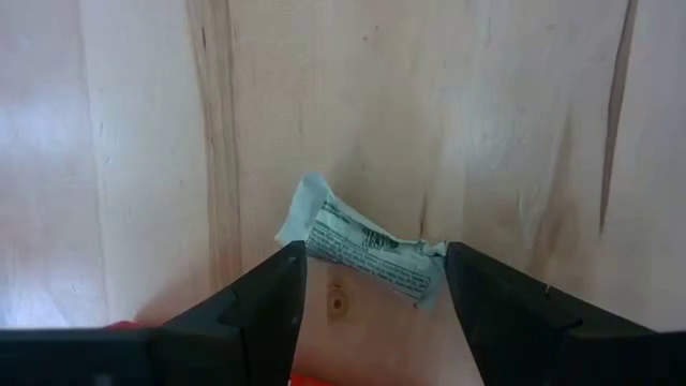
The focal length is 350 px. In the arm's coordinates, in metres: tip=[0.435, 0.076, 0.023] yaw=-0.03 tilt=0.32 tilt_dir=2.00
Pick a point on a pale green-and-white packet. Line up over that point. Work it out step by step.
Pale green-and-white packet: at (346, 240)
Spot straight below the gripper: (378, 256)
Offset right in the picture ≈ -0.010 m
Offset up in the picture ≈ 0.005 m
Picture right, in the arm's axes = (cos(yaw), sin(yaw)) = (cos(-0.03), sin(-0.03)) = (1.000, -0.030)
Picture up, in the arm's axes = (-sin(yaw), cos(yaw)) = (0.030, 1.000)
Move = offset right * picture right + offset up * picture up = -0.010 * (1.000, -0.030) + 0.005 * (0.030, 1.000) = (-0.010, 0.005) m
Goal = tip + move = (0.435, 0.076) + (-0.010, 0.005) = (0.425, 0.081) m
Distance to move = sqrt((-0.010)^2 + 0.005^2) = 0.011 m
Already lined up (within 0.02 m)? 0.011 < 0.02, so yes
